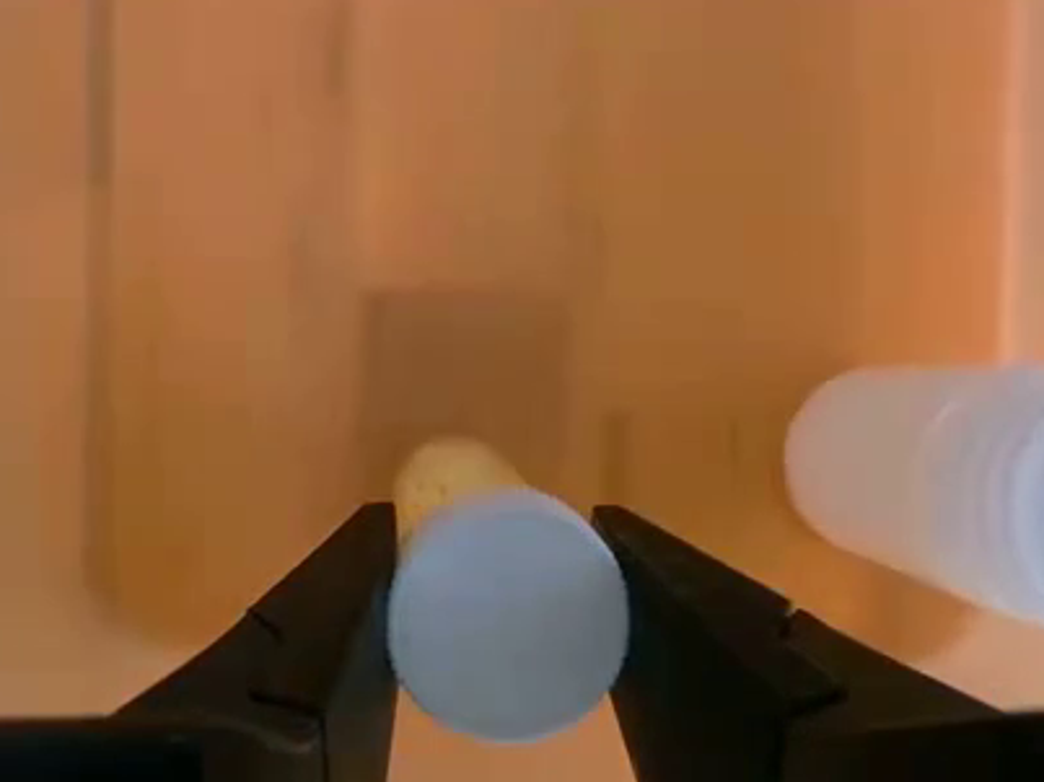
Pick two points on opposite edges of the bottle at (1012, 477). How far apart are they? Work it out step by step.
Physical size: about 3.1 cm
Endpoints: (1012, 368), (1012, 614)
Apparent size = 614 - 368 = 246 px
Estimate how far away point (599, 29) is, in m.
0.152
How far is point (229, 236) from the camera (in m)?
0.153
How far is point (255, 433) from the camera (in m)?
0.153
